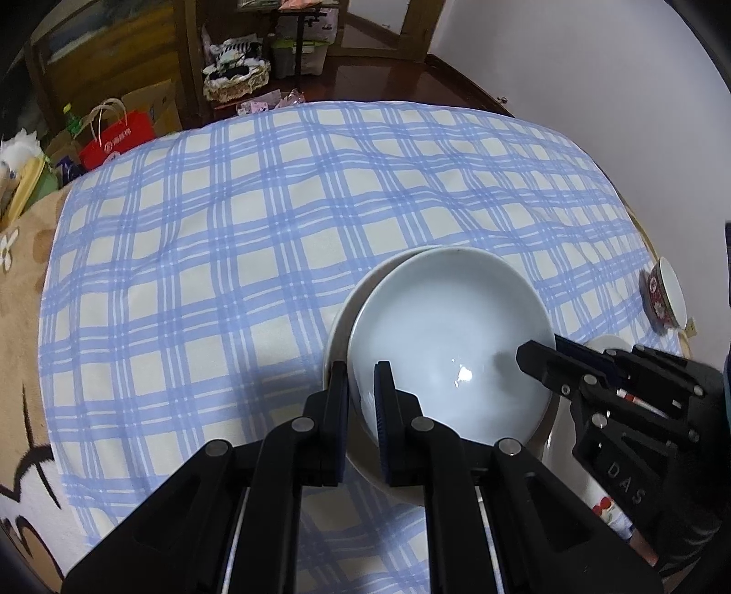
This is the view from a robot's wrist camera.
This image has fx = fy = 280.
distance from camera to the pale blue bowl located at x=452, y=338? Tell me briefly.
It's roughly 6.1 inches from the lens.

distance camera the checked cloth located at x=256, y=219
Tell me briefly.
Estimated at 8.2 inches.

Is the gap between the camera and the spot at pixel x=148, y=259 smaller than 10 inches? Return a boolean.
True

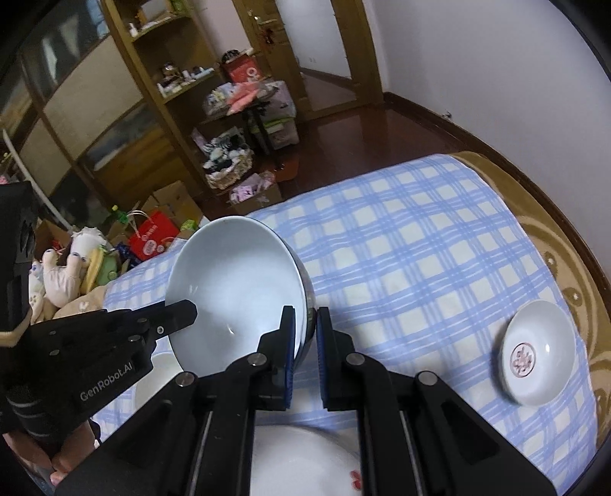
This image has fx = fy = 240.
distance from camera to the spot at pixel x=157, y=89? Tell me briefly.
It's roughly 31.0 inches from the lens.

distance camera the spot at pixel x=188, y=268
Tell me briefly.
Estimated at 6.3 inches.

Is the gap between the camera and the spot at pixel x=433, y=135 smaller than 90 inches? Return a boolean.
True

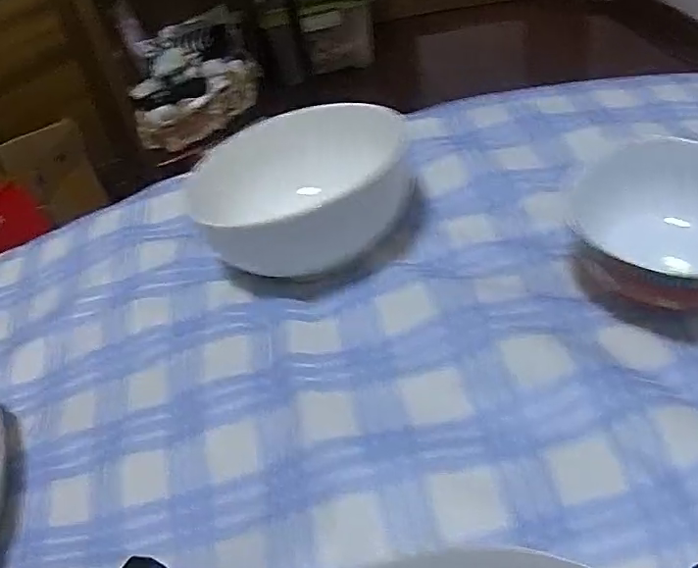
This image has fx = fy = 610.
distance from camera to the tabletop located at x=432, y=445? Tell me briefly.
It's roughly 9.8 inches from the lens.

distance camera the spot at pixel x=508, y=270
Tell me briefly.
Estimated at 12.6 inches.

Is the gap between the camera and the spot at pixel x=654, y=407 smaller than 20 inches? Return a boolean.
True

